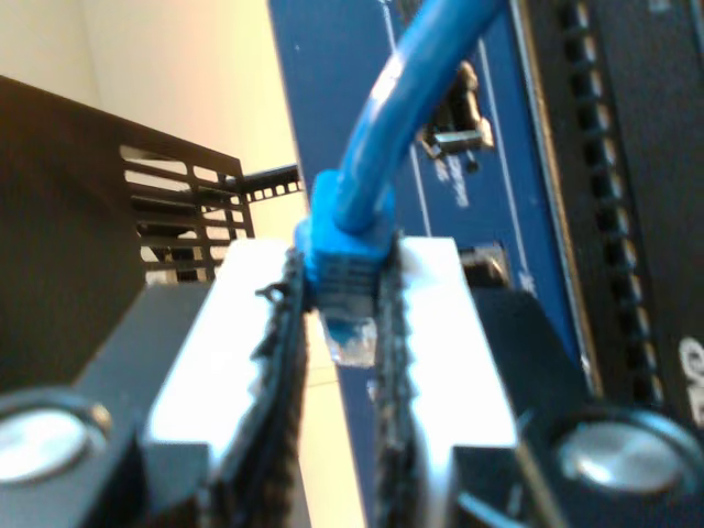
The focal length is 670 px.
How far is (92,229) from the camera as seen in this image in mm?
351

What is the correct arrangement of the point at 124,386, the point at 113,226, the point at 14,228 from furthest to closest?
1. the point at 113,226
2. the point at 14,228
3. the point at 124,386

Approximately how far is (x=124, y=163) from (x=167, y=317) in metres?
0.342

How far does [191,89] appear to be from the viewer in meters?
1.890

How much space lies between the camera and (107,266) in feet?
1.172

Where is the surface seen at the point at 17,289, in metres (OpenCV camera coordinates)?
(-0.145, 0.012, 0.285)

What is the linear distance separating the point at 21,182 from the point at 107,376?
268 millimetres

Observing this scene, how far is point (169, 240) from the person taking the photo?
43.5cm

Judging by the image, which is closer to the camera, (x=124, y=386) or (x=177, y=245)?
(x=124, y=386)

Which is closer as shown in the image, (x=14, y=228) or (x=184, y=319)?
(x=184, y=319)

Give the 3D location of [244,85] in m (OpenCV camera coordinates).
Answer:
(-0.302, -0.462, 1.761)

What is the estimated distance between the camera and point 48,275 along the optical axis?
0.309m

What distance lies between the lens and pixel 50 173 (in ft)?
1.067

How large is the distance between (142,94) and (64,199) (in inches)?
72.06

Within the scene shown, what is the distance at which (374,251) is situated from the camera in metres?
0.093

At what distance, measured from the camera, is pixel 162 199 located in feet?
1.429

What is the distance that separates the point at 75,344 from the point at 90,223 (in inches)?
2.63
